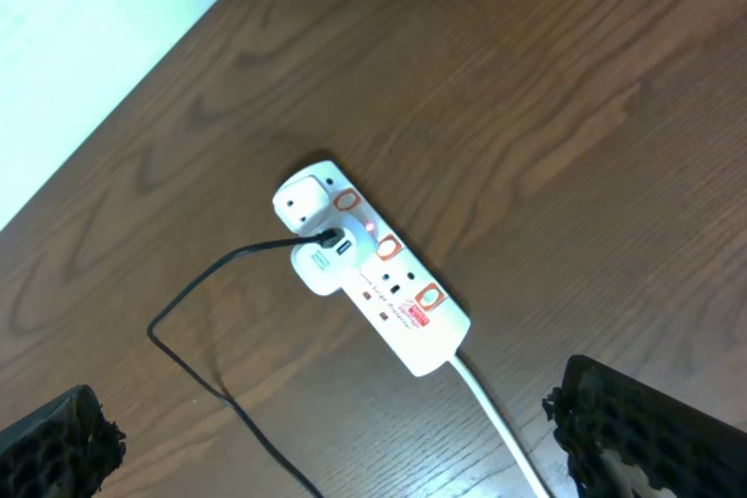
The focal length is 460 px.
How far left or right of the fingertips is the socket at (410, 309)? Should be 7.9cm right.
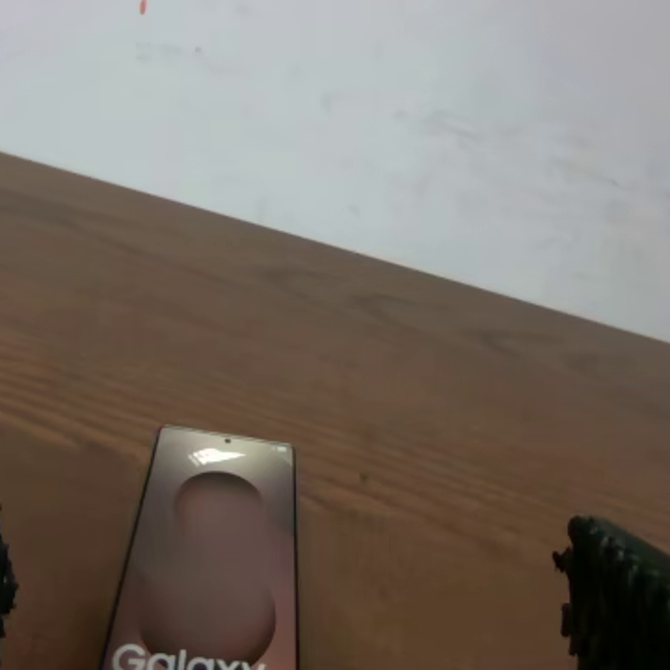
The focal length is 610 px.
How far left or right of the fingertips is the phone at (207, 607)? Should be 4.0cm left.
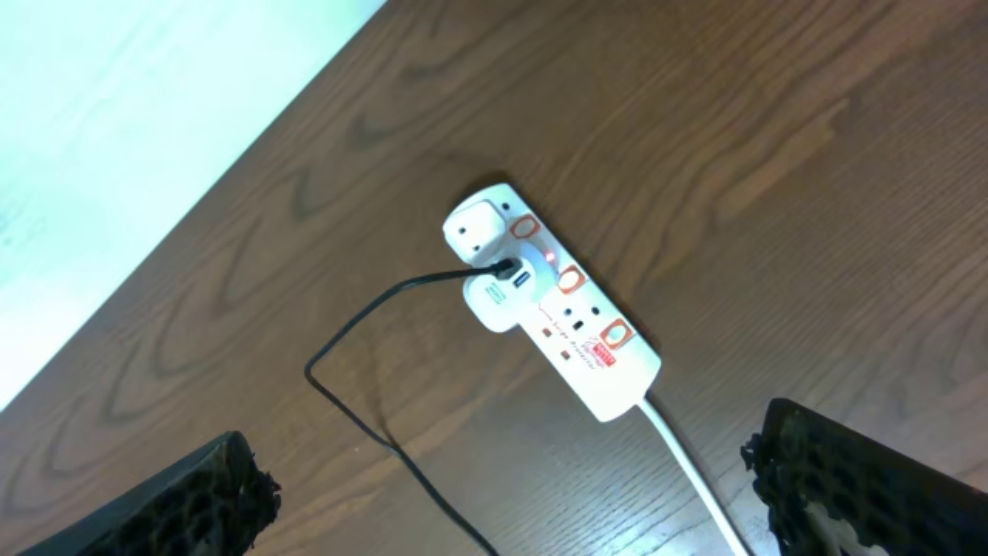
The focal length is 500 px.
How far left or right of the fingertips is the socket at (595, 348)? Should be 7.9cm right.
